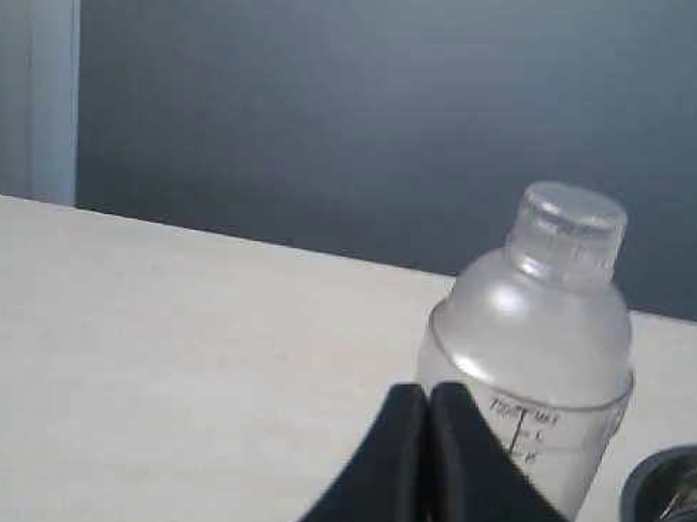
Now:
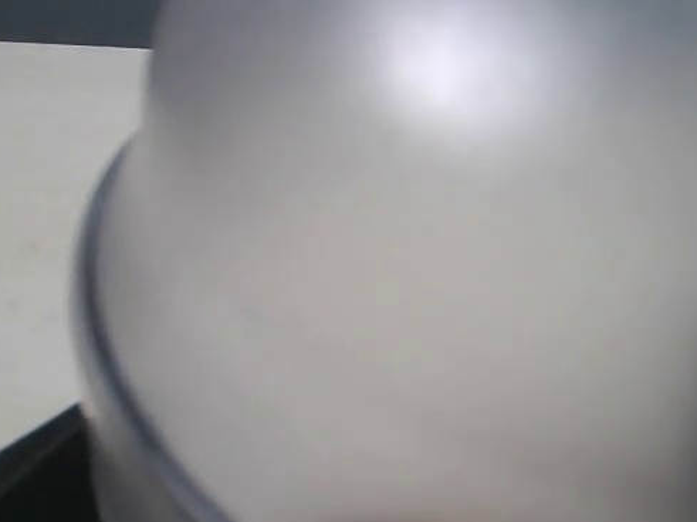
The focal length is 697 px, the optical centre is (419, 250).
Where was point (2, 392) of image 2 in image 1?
[269, 422]
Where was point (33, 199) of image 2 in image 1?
[279, 340]
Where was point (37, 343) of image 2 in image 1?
[283, 405]
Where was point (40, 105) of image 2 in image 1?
[281, 293]
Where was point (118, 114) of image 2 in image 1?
[320, 302]
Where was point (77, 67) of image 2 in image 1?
[299, 274]
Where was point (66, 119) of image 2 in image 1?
[293, 302]
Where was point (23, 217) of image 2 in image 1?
[275, 348]
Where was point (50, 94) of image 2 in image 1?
[285, 287]
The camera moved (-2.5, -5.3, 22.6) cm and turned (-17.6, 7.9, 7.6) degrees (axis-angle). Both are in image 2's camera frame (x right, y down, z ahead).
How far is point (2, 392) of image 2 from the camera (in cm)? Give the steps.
Match in image 1: (269, 422)
Lens distortion: small
Corrected for the turn = (269, 422) rotated by (17.6, -7.9, -7.6) degrees = (181, 232)
Shift in x = 181 - 2 = 179 px
Pixels from centre = 181 - 419 = -238 px
Depth = (focal length * move right - pixels from centre * move ahead) / shift = (697 * (-2.5) - (-238) * 22.6) / 179 = (-1742.5 - (-5378.8)) / 179 = 3636.3 / 179 = 20.3 cm
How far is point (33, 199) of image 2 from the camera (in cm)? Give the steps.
Match in image 1: (279, 340)
Lens distortion: small
Corrected for the turn = (279, 340) rotated by (17.6, -7.9, -7.6) degrees = (174, 149)
Shift in x = 174 - 33 = 141 px
Pixels from centre = 174 - 419 = -245 px
Depth = (focal length * move right - pixels from centre * move ahead) / shift = (697 * (-2.5) - (-245) * 22.6) / 141 = (-1742.5 - (-5537)) / 141 = 3794.5 / 141 = 26.9 cm
